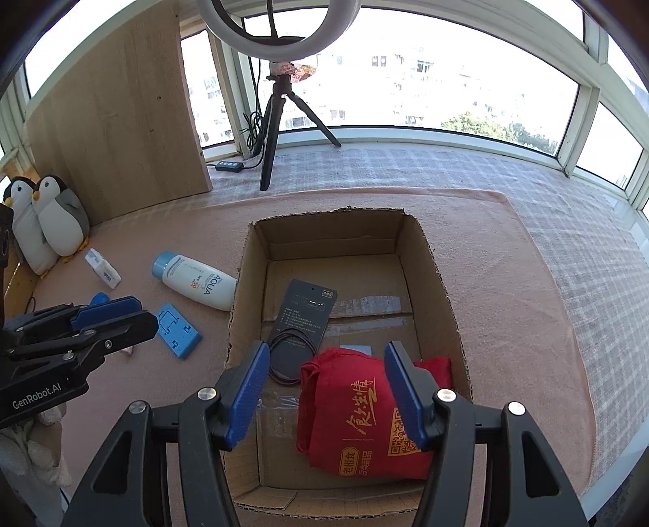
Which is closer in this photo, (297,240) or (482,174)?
(297,240)

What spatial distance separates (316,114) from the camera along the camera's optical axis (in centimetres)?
44.9

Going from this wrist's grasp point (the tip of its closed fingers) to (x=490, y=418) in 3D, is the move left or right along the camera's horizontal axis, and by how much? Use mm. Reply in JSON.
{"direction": "right", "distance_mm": 54}

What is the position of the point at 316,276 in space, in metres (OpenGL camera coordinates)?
(-0.010, 0.006, -0.274)

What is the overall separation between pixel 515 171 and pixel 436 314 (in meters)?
0.497

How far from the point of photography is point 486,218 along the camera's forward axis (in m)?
0.320

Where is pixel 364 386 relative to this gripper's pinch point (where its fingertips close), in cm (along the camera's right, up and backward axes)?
(2.5, -3.4, -2.9)

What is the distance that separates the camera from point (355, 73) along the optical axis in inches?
14.81

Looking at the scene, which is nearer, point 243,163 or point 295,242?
point 295,242

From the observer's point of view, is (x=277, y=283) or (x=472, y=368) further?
(x=277, y=283)

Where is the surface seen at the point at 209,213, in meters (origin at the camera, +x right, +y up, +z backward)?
(-0.188, 0.109, -0.363)

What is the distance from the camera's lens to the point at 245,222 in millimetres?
341

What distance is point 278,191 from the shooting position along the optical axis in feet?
1.243

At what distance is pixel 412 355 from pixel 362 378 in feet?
0.265

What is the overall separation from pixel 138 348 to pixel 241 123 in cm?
42.0

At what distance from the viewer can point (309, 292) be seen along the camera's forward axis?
0.255 m

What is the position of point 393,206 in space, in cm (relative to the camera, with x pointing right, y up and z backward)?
(9.6, 10.8, -33.9)

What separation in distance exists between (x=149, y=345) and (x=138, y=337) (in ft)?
0.523

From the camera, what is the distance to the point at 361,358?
0.177 m

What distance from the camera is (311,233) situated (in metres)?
0.262

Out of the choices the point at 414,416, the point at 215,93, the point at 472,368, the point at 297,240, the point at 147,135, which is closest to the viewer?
the point at 414,416

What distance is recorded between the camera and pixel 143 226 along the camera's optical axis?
37.4cm

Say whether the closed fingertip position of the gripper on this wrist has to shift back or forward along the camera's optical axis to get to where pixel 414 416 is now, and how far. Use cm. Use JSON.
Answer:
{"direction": "back", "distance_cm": 5.9}

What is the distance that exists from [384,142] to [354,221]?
330mm

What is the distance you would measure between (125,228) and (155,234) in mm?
122

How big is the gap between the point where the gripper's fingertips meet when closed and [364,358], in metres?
0.060

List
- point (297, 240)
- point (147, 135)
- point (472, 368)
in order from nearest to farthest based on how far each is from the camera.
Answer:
point (472, 368)
point (297, 240)
point (147, 135)
